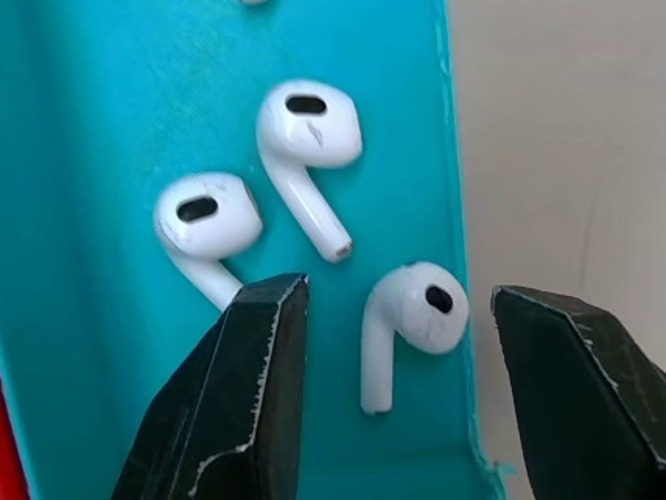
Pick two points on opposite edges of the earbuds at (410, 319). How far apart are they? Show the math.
Real size ≈ 2.6 cm
Endpoints: (361, 367), (454, 278)
Apparent size = sqrt((454 - 361)^2 + (367 - 278)^2) = 129 px
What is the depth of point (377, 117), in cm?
11.5
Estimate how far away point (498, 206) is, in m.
0.110
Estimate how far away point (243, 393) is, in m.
0.067
